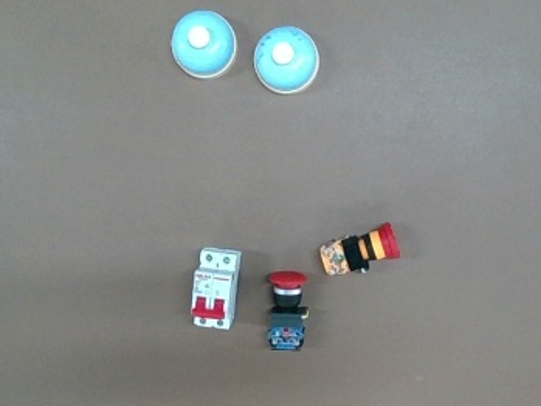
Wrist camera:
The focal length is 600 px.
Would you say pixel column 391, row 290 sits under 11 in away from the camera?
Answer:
No.
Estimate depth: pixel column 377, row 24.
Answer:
23.8 in.
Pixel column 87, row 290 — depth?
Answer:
25.8 in.
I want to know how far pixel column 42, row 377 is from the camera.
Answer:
26.3 in.
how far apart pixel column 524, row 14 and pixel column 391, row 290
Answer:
12.0 in.
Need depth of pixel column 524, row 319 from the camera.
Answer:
23.8 in.
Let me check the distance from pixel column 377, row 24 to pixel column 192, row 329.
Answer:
14.5 in.
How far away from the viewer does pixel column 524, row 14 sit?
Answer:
23.1 in.
